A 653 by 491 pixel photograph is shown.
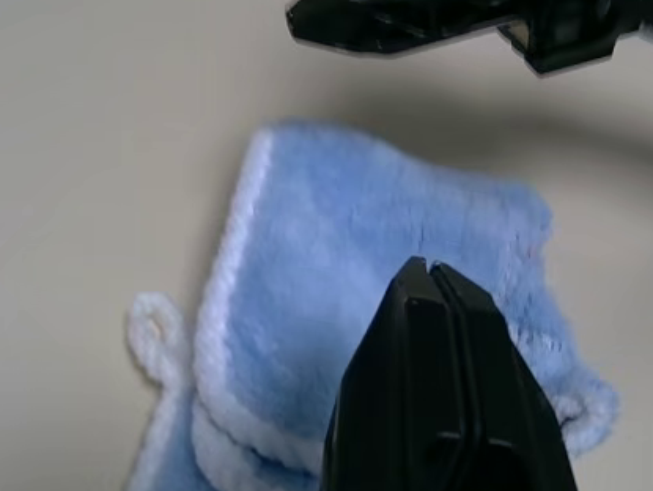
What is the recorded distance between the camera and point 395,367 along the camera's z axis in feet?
0.299

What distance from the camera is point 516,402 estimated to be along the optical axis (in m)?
0.086

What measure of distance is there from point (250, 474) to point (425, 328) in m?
0.114

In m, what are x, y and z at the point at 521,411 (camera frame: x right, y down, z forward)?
(0.027, 0.023, 0.085)

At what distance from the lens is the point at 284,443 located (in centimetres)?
19.3

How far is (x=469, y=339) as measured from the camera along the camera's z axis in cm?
9.6

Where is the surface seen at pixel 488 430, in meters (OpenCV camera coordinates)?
(0.021, 0.024, 0.080)

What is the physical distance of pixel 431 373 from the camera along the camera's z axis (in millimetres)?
88

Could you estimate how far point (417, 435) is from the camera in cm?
7.9

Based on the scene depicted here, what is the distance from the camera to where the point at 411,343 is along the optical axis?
0.306 feet

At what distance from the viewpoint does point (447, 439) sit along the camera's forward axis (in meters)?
0.079

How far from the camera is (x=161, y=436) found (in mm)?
197

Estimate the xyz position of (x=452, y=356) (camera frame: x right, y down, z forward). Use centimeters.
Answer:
(1.9, 1.7, 9.2)
